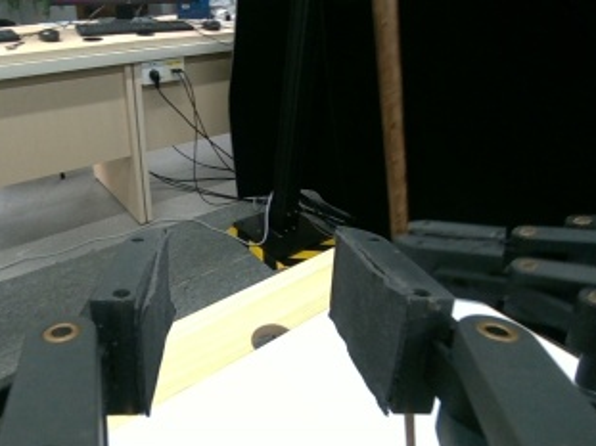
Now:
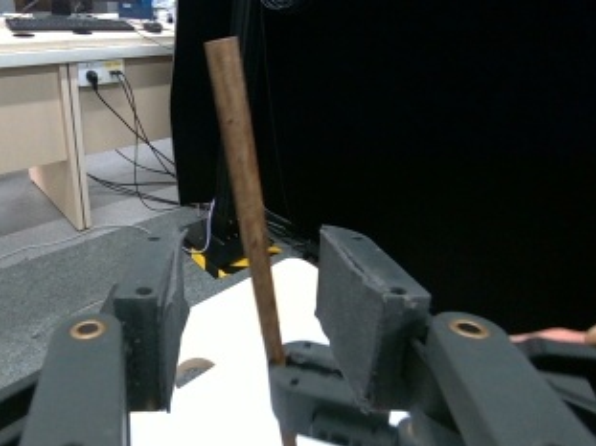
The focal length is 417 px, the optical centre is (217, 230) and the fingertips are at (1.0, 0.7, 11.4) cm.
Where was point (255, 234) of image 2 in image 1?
[394, 118]
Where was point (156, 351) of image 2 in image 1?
[337, 192]
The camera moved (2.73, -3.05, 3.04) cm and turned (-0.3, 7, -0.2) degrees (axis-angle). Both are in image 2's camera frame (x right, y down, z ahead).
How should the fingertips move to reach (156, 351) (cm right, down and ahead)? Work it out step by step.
Same point in image 1: (337, 192)
Lens distortion: small
With the camera's turn undone = (337, 192) rotated by (0.3, -7, 0.2) degrees = (284, 191)
Parallax in y = 191 − 351 = -160 px
Pixels from centre = 191 − 230 = -39 px
Depth = (focal length × move down − pixels from centre × move ahead) / parallax = (417 × (-3.05) − (-39) × 3.04) / (-160) = (-1271.85 − (-118.56)) / (-160) = -1153.29 / (-160) = 7.2 cm
Right of the camera = (x − centre x) × depth / focal length = (156 − 217) × 7.2 / 417 = -1.1 cm
Down from the camera = (y − centre y) × depth / focal length = (351 − 230) × 7.2 / 417 = 2.1 cm
From the fingertips = (right, down, depth) − fingertips = (-1.1, 2.1, 7.2) − (1.0, 0.7, 11.4) = (-2.1, 1.4, -4.2) cm
Would the fingertips close on that exact spot? maybe
